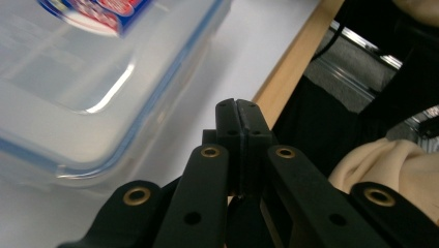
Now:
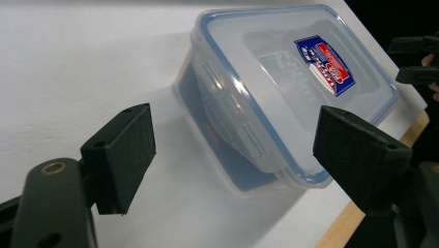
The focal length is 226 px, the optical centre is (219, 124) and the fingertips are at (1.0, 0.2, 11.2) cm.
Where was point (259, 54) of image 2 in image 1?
out of view
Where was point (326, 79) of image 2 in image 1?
[101, 21]
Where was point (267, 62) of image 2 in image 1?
out of view
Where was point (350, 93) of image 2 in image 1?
[151, 19]
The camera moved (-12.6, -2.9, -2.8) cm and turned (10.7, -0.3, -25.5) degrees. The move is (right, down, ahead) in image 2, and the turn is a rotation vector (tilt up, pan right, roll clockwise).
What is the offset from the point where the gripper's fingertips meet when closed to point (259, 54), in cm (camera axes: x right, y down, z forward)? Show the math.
Match in image 1: out of view, so can't triangulate
Depth ≈ 14.5 cm
Right of the camera = (x − centre x) × depth / focal length = (259 − 219) × 14.5 / 226 = 2.6 cm
Down from the camera = (y − centre y) × depth / focal length = (54 − 124) × 14.5 / 226 = -4.5 cm
Offset = (right, down, depth) − fingertips = (2.6, -4.5, 14.5) − (1.0, 0.2, 11.2) = (1.6, -4.7, 3.3) cm
Between the fingers? no
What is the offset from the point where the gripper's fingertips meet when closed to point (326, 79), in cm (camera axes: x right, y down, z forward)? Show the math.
Match in image 1: (101, 21)
Lens distortion: small
Without the rotation = (101, 21) rotated by (-10.7, 0.3, 25.5) degrees = (154, 31)
Shift in x = 154 − 326 = -172 px
Pixels from centre = 154 − 219 = -65 px
Depth = (focal length × move right − pixels from centre × move ahead) / shift = (226 × (-12.6) − (-65) × (-2.8)) / (-172) = (-2847.6 − 182) / (-172) = -3029.6 / (-172) = 17.6 cm
Right of the camera = (x − centre x) × depth / focal length = (326 − 219) × 17.6 / 226 = 8.3 cm
Down from the camera = (y − centre y) × depth / focal length = (79 − 124) × 17.6 / 226 = -3.5 cm
Offset = (right, down, depth) − fingertips = (8.3, -3.5, 17.6) − (1.0, 0.2, 11.2) = (7.3, -3.7, 6.4) cm
Between the fingers? no
